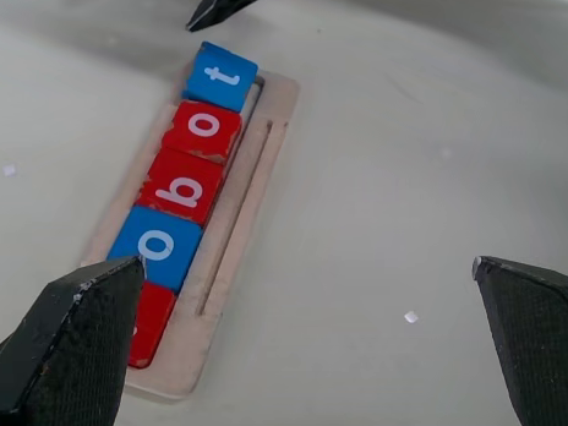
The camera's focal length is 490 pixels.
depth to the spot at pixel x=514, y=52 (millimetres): 301
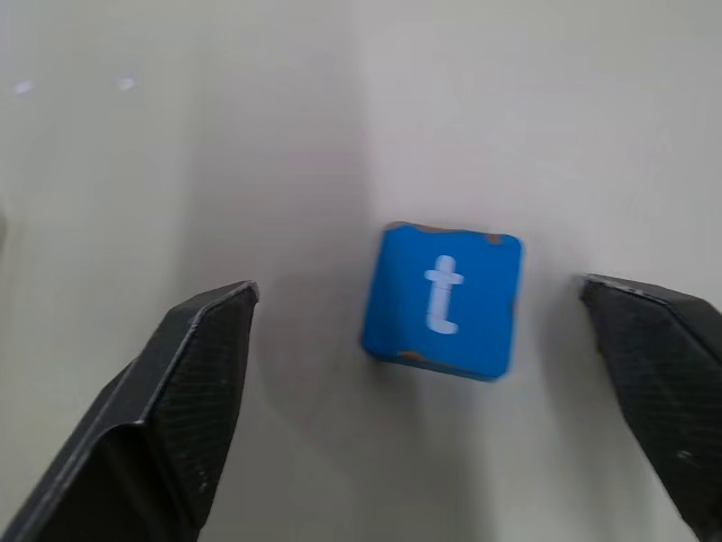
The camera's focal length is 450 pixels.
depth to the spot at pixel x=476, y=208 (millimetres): 113
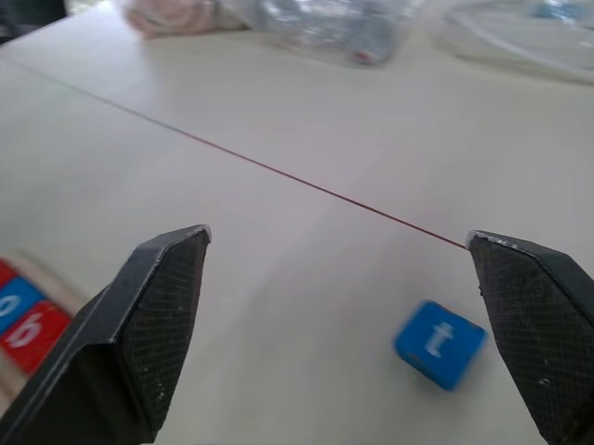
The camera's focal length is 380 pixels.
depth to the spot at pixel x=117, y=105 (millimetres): 362
